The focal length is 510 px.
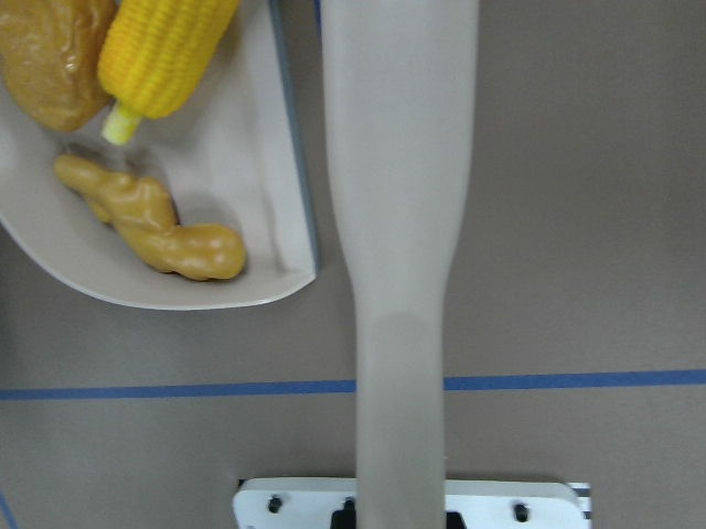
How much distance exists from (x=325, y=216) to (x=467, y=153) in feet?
0.653

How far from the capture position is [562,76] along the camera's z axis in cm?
26.3

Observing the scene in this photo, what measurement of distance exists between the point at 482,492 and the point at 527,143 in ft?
0.774

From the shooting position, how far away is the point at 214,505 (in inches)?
16.90

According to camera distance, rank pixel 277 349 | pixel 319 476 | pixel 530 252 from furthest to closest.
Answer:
pixel 319 476, pixel 277 349, pixel 530 252

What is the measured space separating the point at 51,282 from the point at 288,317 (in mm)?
189

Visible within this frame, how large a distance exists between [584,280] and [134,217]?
0.273 meters

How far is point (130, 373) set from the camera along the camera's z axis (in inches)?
15.72

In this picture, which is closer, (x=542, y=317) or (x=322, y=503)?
(x=542, y=317)

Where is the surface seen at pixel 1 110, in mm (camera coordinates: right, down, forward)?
(-207, -89, 298)

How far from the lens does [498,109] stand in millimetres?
275

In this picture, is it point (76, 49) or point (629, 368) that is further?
point (629, 368)

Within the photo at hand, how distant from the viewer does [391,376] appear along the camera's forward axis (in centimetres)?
12.5

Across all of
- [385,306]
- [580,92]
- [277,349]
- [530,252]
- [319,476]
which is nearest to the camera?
[385,306]

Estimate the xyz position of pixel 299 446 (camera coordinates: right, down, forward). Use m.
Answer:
(-0.042, 0.140, 0.387)

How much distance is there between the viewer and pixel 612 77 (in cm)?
25.8

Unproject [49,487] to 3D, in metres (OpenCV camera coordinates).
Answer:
(-0.282, 0.208, 0.470)

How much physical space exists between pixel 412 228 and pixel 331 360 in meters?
0.246

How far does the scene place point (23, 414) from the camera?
17.43 inches

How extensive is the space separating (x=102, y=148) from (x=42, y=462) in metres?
0.308

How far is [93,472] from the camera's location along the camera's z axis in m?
0.448

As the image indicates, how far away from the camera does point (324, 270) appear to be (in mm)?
332

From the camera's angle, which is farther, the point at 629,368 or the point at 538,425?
the point at 538,425
